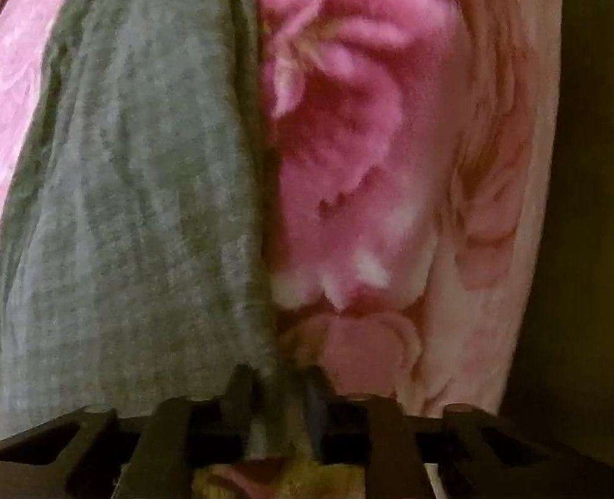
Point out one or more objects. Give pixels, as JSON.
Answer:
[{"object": "grey garment", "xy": [145, 184]}]

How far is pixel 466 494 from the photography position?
0.063m

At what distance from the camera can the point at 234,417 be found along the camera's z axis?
9.5 centimetres

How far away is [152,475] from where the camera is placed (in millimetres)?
63

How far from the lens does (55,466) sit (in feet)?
0.199

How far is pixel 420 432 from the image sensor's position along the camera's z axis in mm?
84

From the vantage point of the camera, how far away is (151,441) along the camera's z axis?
7.5 centimetres
